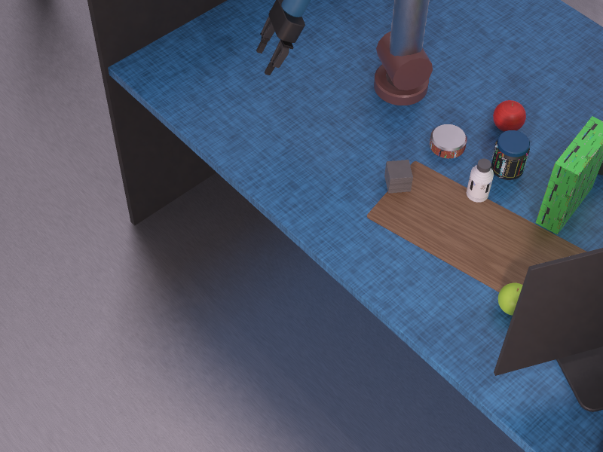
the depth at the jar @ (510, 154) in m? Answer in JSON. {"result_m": 2.28}
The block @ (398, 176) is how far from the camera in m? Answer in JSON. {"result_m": 2.28}
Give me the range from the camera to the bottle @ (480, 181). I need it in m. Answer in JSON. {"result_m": 2.25}
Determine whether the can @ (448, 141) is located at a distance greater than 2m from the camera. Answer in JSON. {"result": true}
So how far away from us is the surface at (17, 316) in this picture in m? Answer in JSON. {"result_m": 2.86}
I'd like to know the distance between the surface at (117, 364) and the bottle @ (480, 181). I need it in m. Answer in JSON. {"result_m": 1.14}
